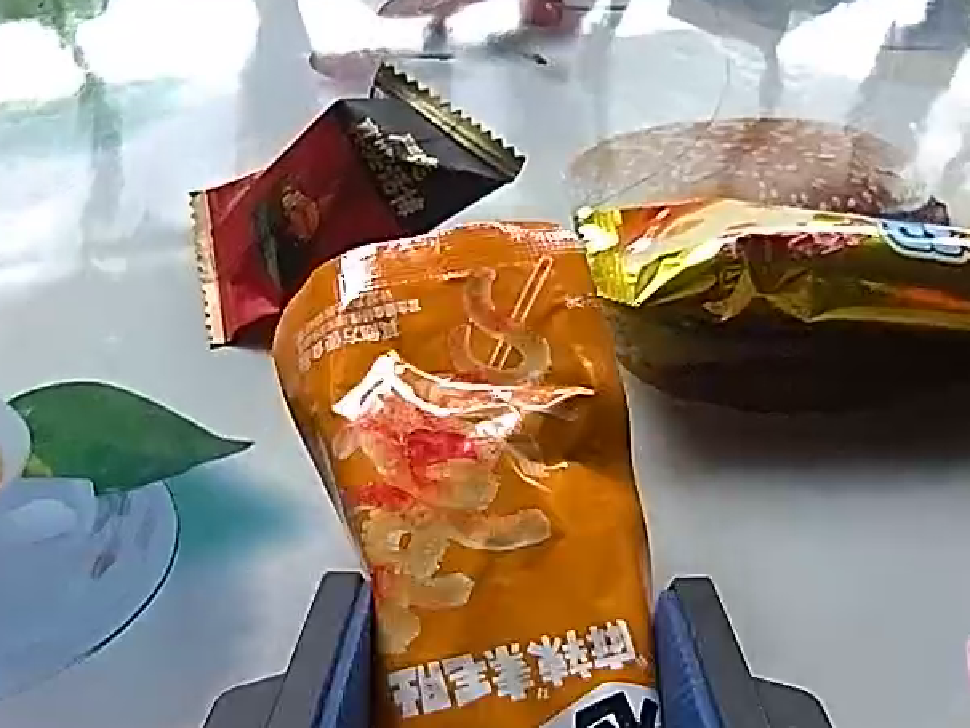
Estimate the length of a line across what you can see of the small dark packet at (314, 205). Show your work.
True size ≈ 6.0 cm
Edge pixels: (200, 278), (460, 114)
Size in pixels = √((460 - 200)² + (278 - 114)²) = 307 px
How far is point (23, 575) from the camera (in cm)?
14.6
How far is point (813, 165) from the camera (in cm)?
21.9
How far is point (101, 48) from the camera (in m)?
0.229
